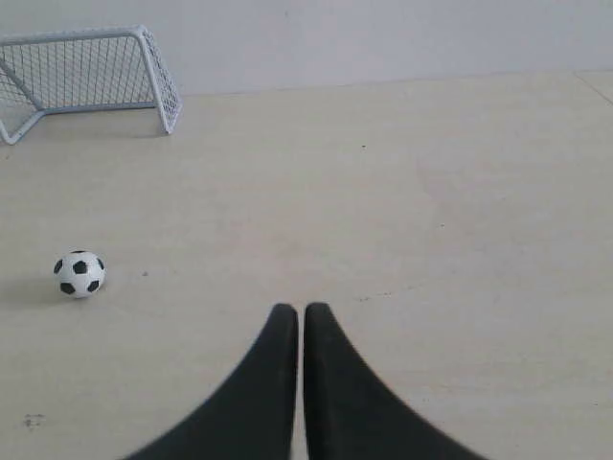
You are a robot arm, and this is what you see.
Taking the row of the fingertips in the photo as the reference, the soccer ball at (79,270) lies above it.
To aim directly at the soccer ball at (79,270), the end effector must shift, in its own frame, down.
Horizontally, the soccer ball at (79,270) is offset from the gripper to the left.
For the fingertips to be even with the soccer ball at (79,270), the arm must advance 21.1 cm.
